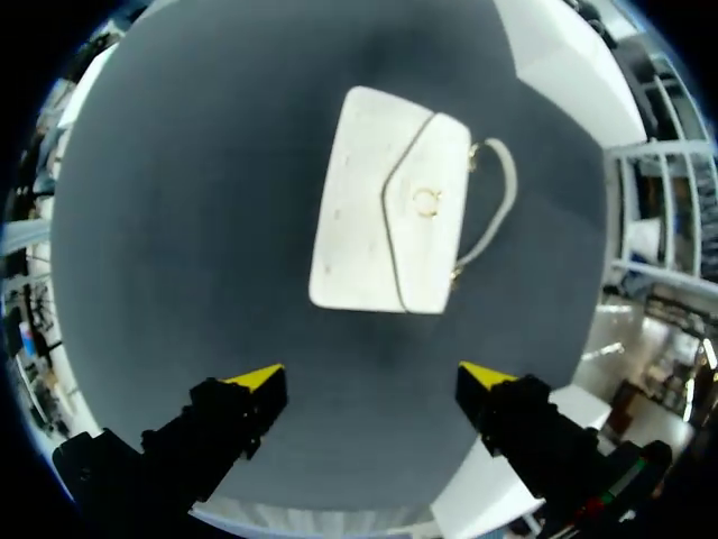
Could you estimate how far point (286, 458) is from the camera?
0.290 m

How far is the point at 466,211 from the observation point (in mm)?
263

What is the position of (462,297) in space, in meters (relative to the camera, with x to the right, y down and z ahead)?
(0.115, 0.021, 0.282)

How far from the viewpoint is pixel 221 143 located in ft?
0.665

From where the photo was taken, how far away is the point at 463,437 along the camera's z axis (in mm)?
341

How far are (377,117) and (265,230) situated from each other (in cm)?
15.8

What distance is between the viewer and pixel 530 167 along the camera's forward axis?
268mm

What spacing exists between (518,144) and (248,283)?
1.332 feet

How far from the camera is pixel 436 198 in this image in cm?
19.6

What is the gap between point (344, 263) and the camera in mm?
194

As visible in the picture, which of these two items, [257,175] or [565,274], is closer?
[257,175]

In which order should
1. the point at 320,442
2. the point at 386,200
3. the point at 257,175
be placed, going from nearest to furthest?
the point at 386,200, the point at 257,175, the point at 320,442

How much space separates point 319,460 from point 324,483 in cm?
8.1

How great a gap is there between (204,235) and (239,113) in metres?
0.150

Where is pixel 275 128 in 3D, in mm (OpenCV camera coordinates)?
(-105, -168, 212)

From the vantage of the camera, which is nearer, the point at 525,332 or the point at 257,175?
the point at 257,175

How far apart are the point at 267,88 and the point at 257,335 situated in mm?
298

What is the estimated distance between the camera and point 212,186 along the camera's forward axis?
0.693ft

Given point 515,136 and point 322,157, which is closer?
point 322,157

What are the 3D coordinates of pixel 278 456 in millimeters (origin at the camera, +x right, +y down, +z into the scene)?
(-147, 285, 287)

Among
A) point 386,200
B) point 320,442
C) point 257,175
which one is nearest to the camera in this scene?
point 386,200

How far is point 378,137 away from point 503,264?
225 millimetres

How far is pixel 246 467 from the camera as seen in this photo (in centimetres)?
28.3
